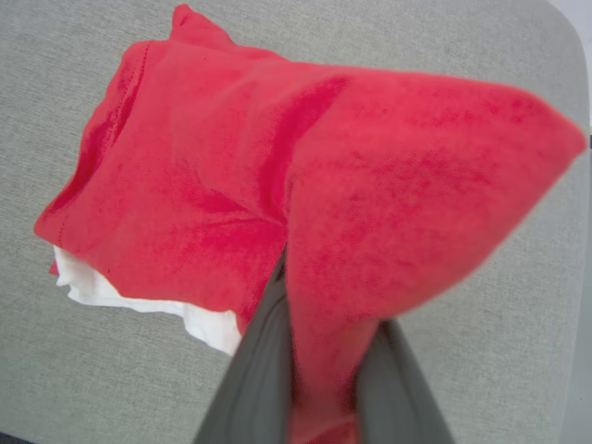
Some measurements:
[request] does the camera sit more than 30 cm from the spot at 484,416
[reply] No
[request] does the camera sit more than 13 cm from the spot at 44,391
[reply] Yes
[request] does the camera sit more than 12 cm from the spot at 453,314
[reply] Yes
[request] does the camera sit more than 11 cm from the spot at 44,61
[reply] Yes
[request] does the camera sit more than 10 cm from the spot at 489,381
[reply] Yes
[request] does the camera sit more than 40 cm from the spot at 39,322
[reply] No
